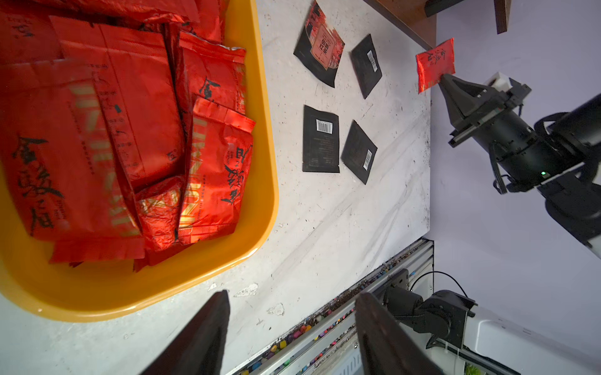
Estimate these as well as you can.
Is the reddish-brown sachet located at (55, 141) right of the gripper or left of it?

Left.

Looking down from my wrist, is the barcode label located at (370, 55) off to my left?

No.

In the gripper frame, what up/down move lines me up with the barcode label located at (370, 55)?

11.3 centimeters up.

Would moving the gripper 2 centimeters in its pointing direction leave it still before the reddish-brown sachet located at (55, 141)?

Yes.

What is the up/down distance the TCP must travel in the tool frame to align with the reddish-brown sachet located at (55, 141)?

5.7 centimeters up.

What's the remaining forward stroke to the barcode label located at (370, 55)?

Approximately 40.0 centimeters.

